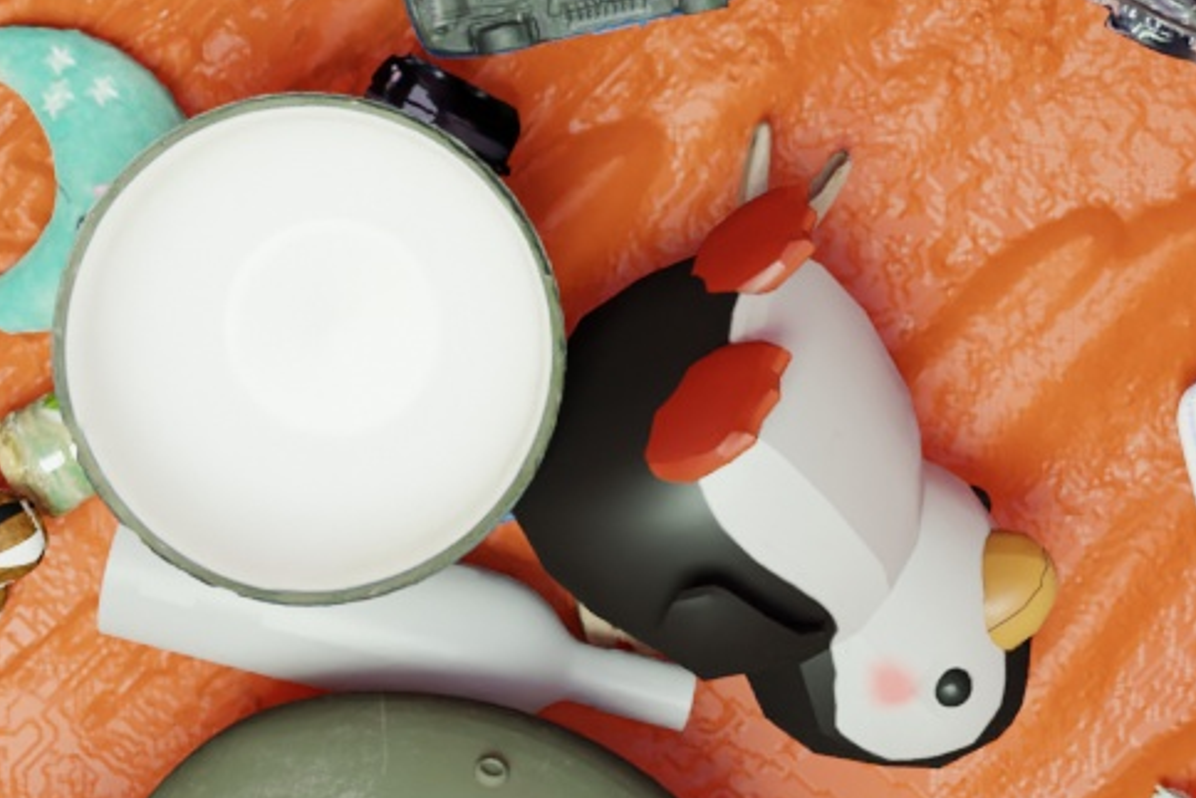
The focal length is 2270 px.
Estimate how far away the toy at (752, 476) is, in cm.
73.4
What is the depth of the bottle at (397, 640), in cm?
75.7
